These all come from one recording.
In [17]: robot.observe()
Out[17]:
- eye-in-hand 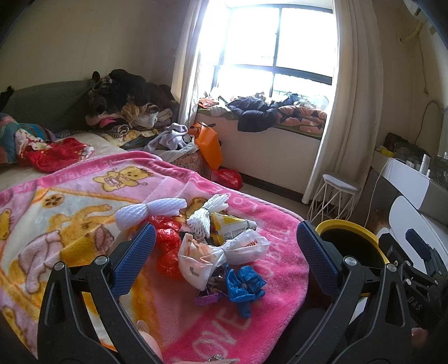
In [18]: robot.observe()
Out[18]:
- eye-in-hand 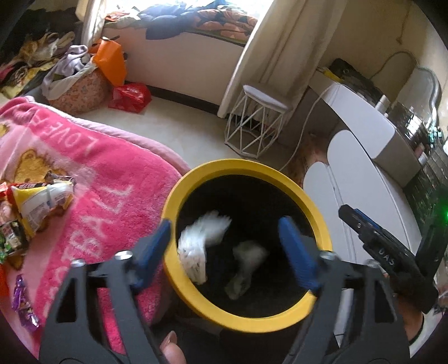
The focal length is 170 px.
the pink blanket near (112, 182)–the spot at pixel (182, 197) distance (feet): 0.4
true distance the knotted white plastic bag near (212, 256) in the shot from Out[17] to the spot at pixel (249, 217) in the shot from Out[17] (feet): 0.8
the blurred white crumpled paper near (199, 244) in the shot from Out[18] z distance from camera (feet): 0.6
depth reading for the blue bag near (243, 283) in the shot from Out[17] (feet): 0.7
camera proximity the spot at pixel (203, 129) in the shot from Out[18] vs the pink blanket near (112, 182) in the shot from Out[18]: pink blanket near (112, 182) in the shot from Out[18]
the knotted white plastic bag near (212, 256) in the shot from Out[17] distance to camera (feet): 0.8
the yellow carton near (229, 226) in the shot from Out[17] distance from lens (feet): 1.1
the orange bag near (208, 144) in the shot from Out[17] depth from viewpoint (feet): 5.3
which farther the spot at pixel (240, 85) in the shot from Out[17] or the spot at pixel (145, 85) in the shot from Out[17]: spot at pixel (240, 85) in the shot from Out[17]
